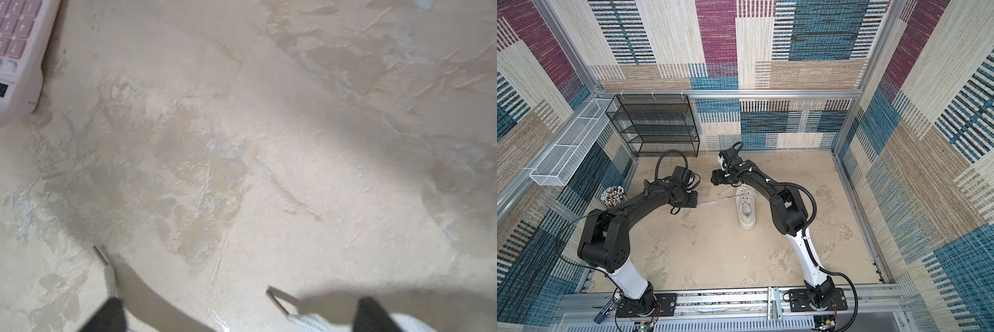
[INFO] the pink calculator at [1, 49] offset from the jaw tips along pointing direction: 21.4 cm
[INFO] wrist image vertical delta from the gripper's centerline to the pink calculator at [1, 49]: up: 2.4 cm
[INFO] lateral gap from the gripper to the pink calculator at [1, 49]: left: 19.5 cm
